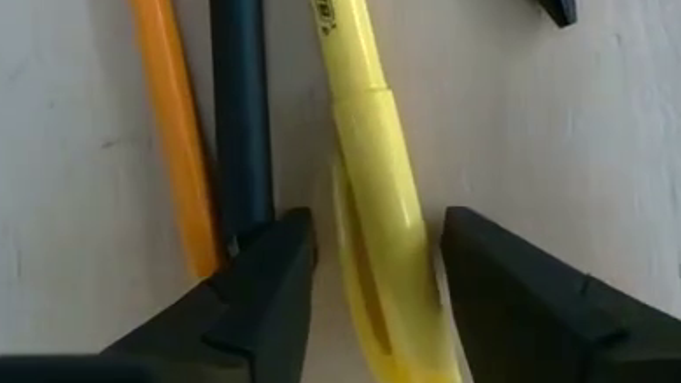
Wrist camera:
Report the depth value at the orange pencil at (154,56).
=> about 9.0 cm
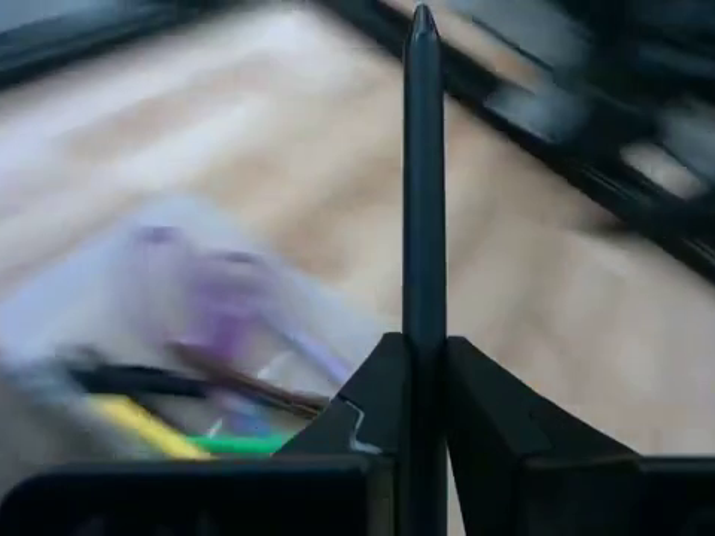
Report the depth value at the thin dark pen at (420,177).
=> about 10.6 cm
